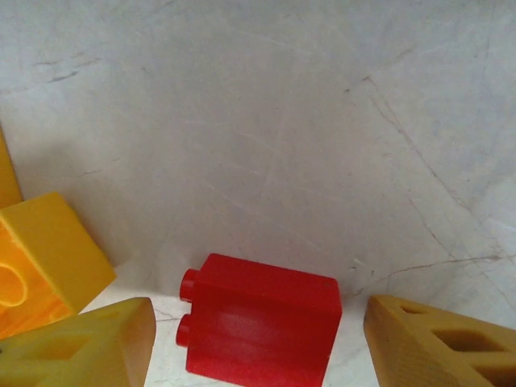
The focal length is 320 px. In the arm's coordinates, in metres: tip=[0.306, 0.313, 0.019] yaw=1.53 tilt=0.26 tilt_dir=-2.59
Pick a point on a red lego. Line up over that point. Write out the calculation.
Red lego: pixel (260, 323)
Where the gripper would land: (259, 314)
Error right in the image ~ 0.002 m
Error up in the image ~ 0.004 m
Image right, in the arm's axes = (cos(yaw), sin(yaw)) = (cos(1.53), sin(1.53)) = (0.041, 0.999)
Image up, in the arm's axes = (-sin(yaw), cos(yaw)) = (-0.999, 0.041)
Move = error right * image right + error up * image up = 0.002 * (0.041, 0.999) + 0.004 * (-0.999, 0.041) = (-0.004, 0.002) m
New position = tip + move = (0.306, 0.313) + (-0.004, 0.002) = (0.302, 0.315) m
Distance to move = sqrt((-0.004)**2 + 0.002**2) = 0.004 m
Lined up already (within 0.02 m)? 0.004 < 0.02, so yes
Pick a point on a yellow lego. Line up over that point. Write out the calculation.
Yellow lego: pixel (44, 258)
Where the gripper would land: (259, 314)
Error right in the image ~ -0.051 m
Error up in the image ~ 0.023 m
Image right, in the arm's axes = (cos(yaw), sin(yaw)) = (cos(1.53), sin(1.53)) = (0.041, 0.999)
Image up, in the arm's axes = (-sin(yaw), cos(yaw)) = (-0.999, 0.041)
Move = error right * image right + error up * image up = -0.051 * (0.041, 0.999) + 0.023 * (-0.999, 0.041) = (-0.025, -0.050) m
New position = tip + move = (0.306, 0.313) + (-0.025, -0.050) = (0.281, 0.263) m
Distance to move = sqrt((-0.025)**2 + (-0.050)**2) = 0.056 m
Lined up already (within 0.02 m)? 0.056 >= 0.02, so no
